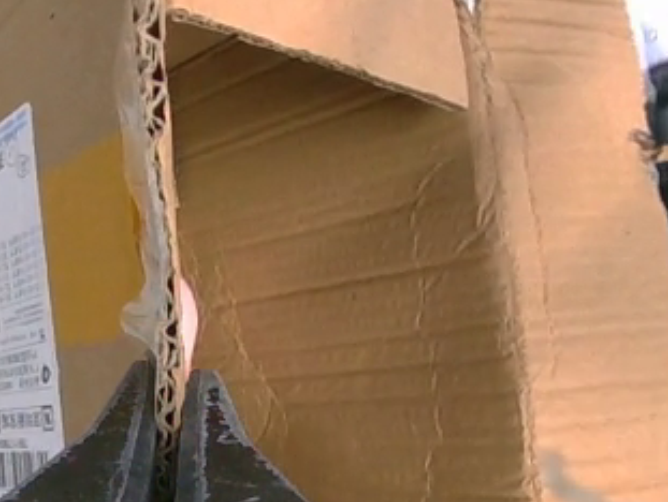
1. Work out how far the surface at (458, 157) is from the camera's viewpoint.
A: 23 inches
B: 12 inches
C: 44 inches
B
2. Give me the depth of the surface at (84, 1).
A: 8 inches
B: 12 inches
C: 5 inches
A
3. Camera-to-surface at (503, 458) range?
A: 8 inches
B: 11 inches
B
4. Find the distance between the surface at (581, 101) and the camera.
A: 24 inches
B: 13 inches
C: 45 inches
B
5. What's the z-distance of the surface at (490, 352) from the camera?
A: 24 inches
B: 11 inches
B
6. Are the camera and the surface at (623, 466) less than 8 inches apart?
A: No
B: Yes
A
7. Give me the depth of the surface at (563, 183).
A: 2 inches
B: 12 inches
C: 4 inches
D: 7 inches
B
